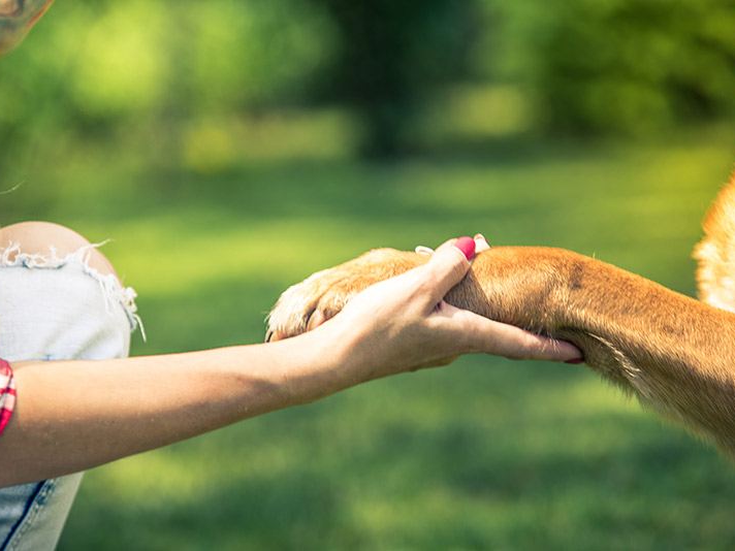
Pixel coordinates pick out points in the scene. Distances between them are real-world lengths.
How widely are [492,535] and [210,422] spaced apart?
1651 mm

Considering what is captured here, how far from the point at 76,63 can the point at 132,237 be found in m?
2.48

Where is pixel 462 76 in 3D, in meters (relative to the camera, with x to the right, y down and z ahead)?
(2.49, -5.18, 21.68)

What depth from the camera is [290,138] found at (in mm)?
16832

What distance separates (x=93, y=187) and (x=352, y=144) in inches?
174

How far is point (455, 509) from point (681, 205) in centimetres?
695

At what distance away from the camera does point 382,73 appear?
13171 millimetres

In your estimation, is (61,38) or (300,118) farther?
(300,118)

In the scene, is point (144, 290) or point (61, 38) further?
point (61, 38)

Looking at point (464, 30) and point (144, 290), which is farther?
point (464, 30)

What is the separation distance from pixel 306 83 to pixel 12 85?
736 centimetres

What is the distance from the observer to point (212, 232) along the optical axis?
904cm

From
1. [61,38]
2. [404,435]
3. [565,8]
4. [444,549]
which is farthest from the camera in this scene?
[565,8]

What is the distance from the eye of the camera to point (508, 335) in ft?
5.79

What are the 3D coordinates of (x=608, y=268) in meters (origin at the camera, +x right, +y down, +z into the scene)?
(0.55, -0.02, 1.90)

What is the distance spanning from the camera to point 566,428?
12.4ft

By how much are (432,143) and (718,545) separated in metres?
12.3

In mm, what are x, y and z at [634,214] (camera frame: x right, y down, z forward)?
(2807, -646, 8751)

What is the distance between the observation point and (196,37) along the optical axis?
41.6ft

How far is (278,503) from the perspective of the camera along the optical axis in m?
3.11

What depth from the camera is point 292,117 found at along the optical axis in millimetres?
18239

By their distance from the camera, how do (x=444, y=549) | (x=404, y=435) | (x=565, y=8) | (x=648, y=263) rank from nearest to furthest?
1. (x=444, y=549)
2. (x=404, y=435)
3. (x=648, y=263)
4. (x=565, y=8)

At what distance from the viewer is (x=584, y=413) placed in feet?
13.0
